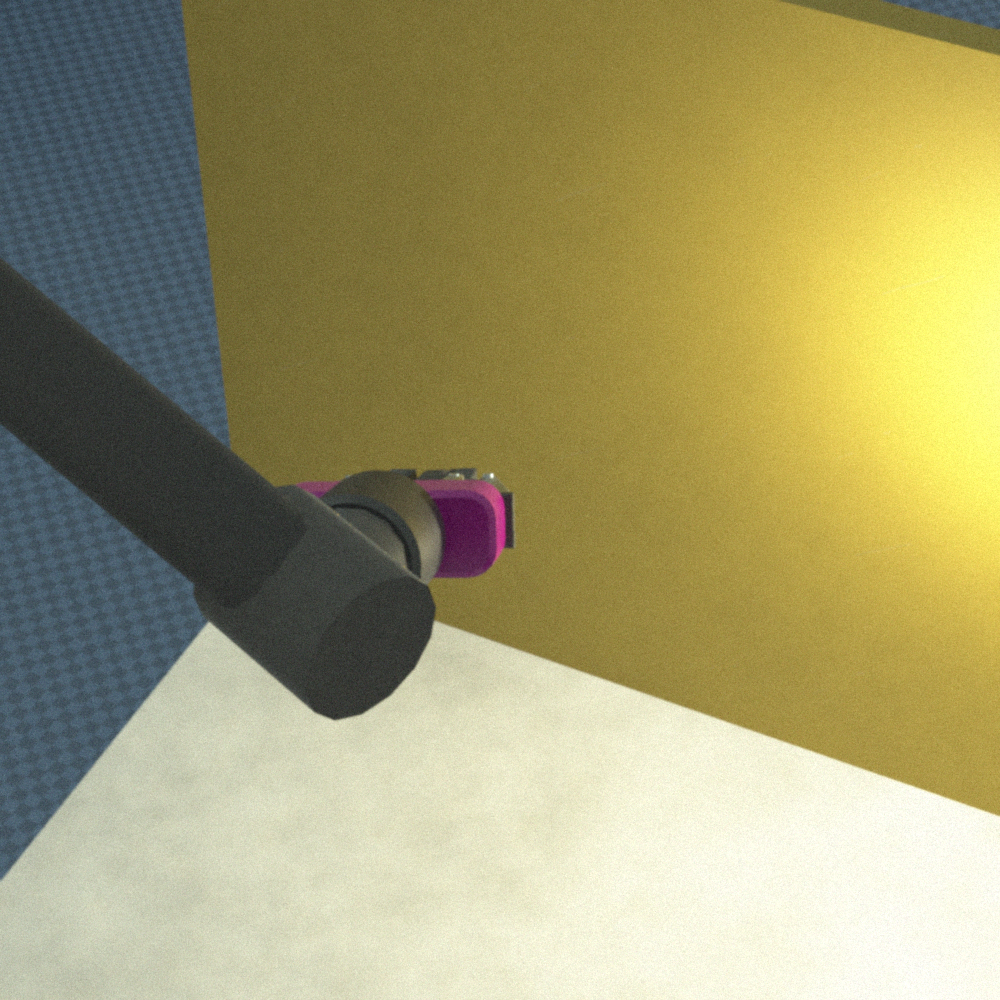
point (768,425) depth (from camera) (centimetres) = 142.4
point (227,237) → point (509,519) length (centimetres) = 46.8
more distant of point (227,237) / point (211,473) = point (227,237)
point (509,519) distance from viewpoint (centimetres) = 111.0
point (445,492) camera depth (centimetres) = 107.8
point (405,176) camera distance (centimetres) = 143.1
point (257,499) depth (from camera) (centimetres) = 92.4
